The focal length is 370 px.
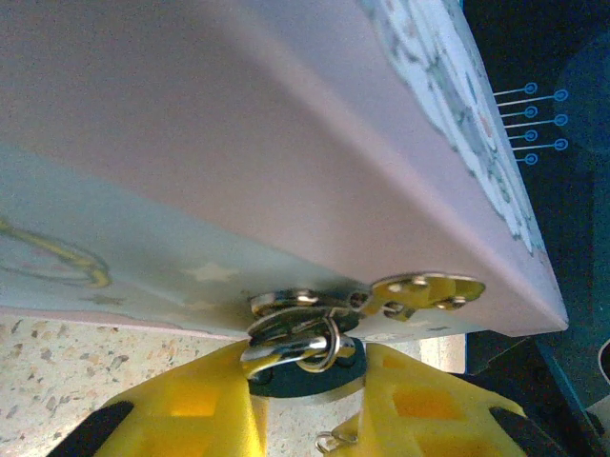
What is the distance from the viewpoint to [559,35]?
555 mm

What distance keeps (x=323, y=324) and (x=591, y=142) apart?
642mm

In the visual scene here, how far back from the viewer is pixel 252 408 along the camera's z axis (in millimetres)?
67

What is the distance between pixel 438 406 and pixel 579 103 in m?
0.65

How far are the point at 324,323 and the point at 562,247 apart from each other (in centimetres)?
62.8

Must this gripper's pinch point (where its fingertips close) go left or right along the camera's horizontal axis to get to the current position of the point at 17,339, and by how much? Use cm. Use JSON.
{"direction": "left", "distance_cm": 7.8}

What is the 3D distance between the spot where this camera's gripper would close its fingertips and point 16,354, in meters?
0.08

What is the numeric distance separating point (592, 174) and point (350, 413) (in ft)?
1.72

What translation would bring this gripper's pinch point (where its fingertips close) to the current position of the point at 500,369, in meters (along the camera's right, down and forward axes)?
(0.083, 0.027, 0.066)

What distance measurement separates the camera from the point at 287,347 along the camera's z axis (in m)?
0.07

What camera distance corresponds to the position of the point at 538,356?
149mm

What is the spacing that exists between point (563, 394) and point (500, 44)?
2.054 feet

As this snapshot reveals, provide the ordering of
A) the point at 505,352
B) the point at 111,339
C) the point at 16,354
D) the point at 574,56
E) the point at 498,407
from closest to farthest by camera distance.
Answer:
the point at 498,407, the point at 16,354, the point at 111,339, the point at 505,352, the point at 574,56

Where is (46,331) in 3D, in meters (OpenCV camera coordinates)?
(-0.073, 0.029, 0.103)

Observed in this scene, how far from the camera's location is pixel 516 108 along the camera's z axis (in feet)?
1.94

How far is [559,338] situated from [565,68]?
414 mm

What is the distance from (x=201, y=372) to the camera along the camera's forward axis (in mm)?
73

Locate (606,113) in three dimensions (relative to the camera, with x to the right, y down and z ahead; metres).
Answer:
(0.434, -0.164, 0.528)

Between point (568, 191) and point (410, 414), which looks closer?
point (410, 414)

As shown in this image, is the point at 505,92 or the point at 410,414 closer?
the point at 410,414

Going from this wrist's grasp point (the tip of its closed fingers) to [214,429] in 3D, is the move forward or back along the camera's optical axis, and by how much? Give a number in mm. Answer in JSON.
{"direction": "back", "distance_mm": 37}

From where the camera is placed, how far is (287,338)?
7.1cm

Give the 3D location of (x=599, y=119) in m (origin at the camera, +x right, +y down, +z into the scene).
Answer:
(0.428, -0.157, 0.532)

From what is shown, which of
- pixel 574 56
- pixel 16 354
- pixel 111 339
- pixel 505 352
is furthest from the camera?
pixel 574 56

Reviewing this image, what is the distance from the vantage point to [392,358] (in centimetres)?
8.0

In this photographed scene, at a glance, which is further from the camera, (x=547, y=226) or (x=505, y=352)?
(x=547, y=226)

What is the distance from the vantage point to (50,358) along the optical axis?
0.10 m
